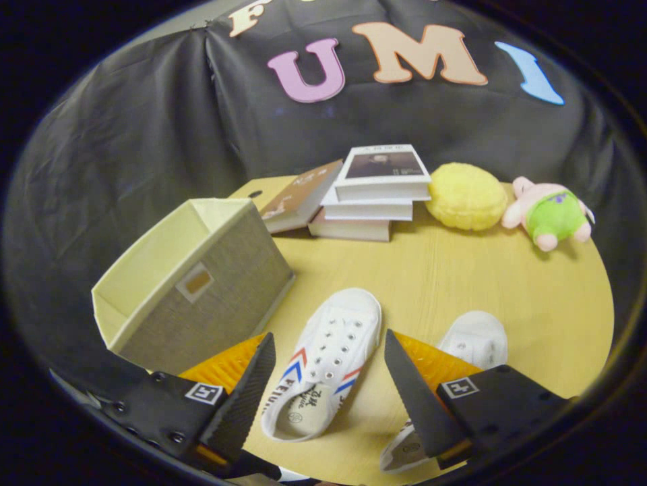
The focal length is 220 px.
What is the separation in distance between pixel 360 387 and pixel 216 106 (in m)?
1.33

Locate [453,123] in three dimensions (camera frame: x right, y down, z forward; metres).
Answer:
(0.440, -0.482, 0.560)

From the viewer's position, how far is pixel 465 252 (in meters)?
0.31

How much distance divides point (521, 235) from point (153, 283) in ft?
2.29

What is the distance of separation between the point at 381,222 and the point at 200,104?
1.12 meters

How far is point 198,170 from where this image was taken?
2.963 feet

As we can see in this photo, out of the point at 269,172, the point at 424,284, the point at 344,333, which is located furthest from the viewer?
the point at 269,172

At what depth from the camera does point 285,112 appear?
2.600ft

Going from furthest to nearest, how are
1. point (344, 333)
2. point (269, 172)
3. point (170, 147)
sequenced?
point (269, 172) → point (170, 147) → point (344, 333)

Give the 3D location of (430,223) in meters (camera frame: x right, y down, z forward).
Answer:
(0.204, -0.046, 0.388)

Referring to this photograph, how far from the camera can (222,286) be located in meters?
0.24

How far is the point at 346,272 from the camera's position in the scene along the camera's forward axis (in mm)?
351

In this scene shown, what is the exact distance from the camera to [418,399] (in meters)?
0.07

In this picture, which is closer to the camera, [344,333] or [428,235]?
[344,333]

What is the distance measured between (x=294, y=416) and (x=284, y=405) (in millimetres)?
18

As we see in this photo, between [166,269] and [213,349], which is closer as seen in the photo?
[213,349]

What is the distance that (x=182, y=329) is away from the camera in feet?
0.64

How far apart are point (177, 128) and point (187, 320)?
1.05m

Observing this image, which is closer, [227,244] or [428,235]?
[227,244]

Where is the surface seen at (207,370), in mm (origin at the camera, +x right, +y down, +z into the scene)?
(-60, 73, 83)

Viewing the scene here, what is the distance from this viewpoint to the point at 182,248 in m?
0.37

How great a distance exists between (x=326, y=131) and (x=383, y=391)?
92.8cm

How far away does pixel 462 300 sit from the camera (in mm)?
244
